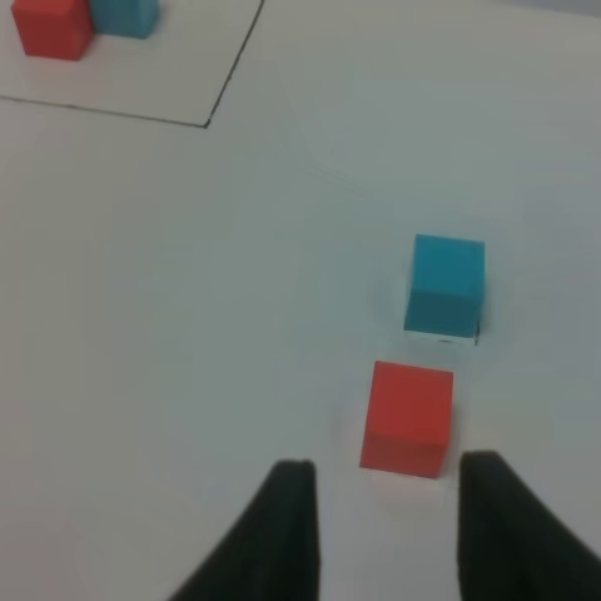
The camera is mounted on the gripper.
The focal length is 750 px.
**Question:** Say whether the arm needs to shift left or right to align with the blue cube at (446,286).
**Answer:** right

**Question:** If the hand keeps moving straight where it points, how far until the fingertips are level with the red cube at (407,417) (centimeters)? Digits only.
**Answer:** 20.1

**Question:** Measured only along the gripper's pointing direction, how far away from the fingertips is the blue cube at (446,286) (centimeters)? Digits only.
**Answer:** 27.5

